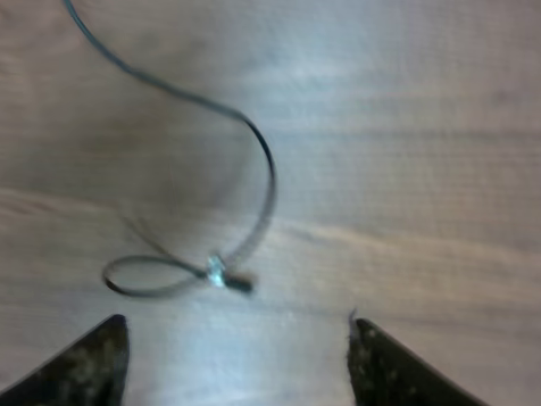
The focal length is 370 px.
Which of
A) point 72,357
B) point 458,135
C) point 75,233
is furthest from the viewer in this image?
point 458,135

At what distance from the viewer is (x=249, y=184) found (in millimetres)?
282

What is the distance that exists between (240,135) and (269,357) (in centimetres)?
19.3

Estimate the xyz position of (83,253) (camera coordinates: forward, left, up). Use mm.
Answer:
(276, 146, -39)

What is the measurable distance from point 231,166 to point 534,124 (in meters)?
0.239

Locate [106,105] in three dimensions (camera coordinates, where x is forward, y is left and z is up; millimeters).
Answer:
(252, 116, 69)

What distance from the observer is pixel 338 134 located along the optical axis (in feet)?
0.924

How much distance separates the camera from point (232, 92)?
26.3 cm

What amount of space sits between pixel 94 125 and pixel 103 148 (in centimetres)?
1.7

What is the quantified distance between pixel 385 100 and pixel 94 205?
0.757ft

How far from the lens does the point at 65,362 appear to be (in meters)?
0.064

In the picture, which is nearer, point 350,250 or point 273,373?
point 350,250

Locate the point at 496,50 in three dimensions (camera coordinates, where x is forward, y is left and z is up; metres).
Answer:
(0.283, -0.165, 0.112)

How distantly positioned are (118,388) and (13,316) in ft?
0.885

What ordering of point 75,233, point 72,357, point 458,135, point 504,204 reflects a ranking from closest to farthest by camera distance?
point 72,357
point 75,233
point 458,135
point 504,204

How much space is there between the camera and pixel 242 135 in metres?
0.272

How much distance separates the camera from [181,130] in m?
0.264

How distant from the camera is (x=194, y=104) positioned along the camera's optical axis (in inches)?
10.28

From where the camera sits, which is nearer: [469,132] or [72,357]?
[72,357]

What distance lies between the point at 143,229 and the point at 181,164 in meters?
0.059

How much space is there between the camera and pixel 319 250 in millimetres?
304

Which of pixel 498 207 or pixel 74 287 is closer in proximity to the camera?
pixel 74 287

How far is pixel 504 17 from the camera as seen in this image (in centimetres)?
27.7
